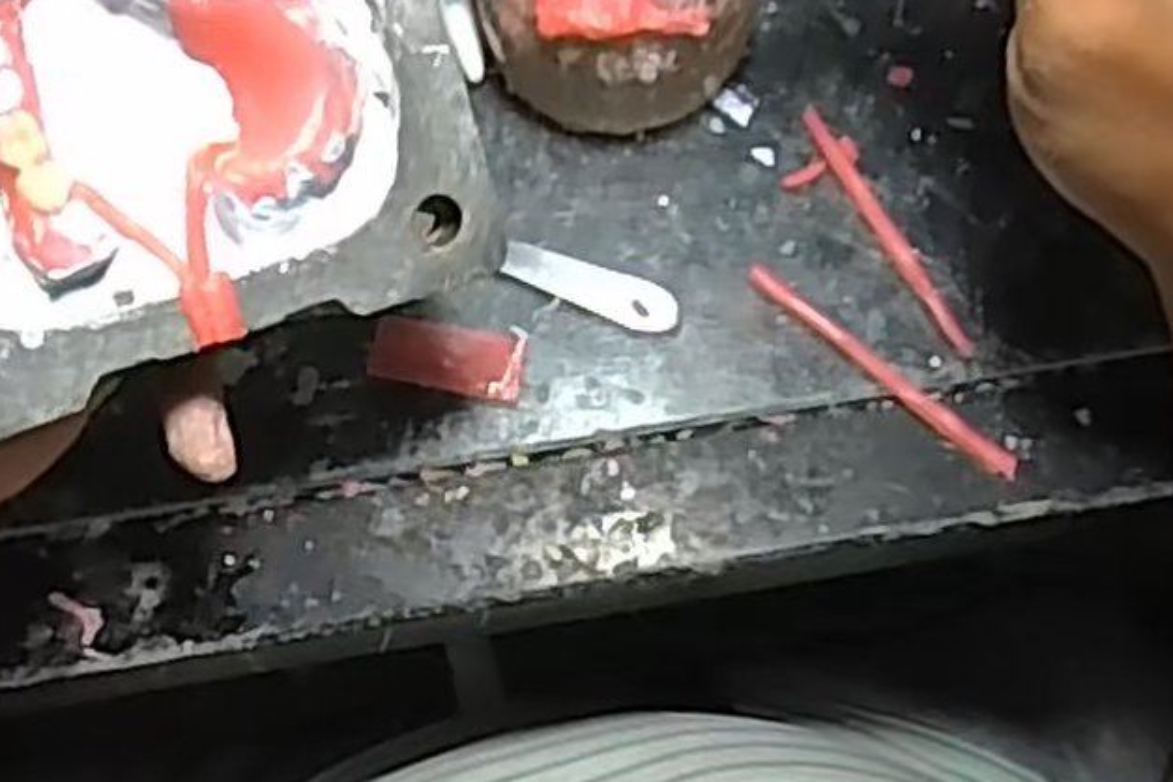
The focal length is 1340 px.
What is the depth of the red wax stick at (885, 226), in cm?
35.8
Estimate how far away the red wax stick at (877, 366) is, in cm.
34.0
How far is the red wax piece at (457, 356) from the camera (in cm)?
34.5
